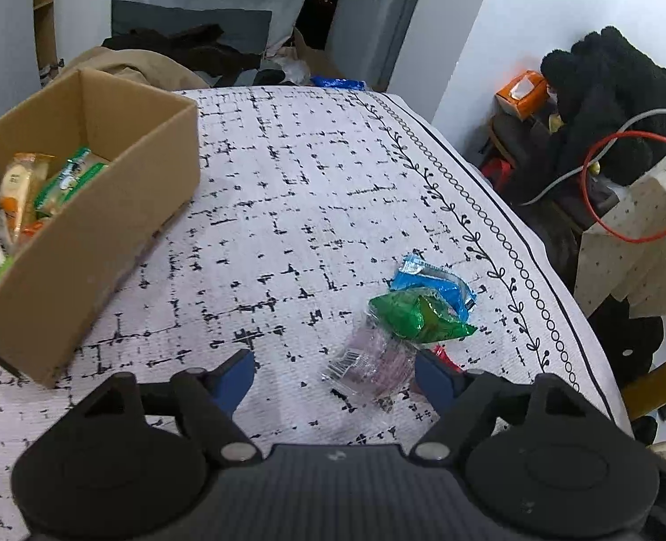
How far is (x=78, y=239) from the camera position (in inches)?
5.08

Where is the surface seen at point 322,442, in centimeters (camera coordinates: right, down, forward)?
(-0.5, 9.1, 16.0)

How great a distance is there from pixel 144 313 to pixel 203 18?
1.717 meters

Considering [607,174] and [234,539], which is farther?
[607,174]

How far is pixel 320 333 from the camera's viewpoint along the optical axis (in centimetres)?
19.8

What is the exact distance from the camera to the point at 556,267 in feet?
2.019

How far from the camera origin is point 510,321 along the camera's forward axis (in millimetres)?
234

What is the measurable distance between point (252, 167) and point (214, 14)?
1605 millimetres

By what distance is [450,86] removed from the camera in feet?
2.140

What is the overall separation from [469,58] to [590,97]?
291 millimetres

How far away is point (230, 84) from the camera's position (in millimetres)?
1064

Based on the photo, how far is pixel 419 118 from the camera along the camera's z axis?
1.397ft

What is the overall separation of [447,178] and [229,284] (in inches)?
9.70

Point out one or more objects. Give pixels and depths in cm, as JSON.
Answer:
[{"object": "counter", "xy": [322, 193], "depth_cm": 28.2}, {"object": "box", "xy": [117, 228], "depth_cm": 16.0}]

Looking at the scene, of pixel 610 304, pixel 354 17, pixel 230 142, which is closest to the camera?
pixel 230 142

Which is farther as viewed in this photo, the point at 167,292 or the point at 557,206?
the point at 557,206

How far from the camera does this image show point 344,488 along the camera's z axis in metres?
0.049

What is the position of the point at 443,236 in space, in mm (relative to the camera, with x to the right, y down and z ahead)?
(96, -30, 275)
